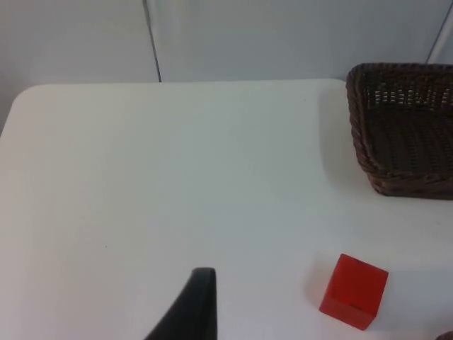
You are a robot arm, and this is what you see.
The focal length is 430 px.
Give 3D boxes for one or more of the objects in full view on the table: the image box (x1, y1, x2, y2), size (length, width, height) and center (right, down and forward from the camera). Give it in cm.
- red cube: [319, 254, 389, 330], [5.1, 4.9, 5.0], [12.7, 12.6, 44.1] cm

